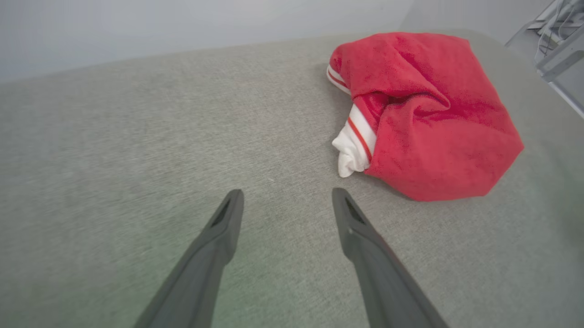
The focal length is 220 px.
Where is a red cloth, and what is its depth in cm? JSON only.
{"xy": [449, 145], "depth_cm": 17.7}
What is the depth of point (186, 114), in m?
0.198
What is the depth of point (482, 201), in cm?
21.8
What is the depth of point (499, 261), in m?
0.190
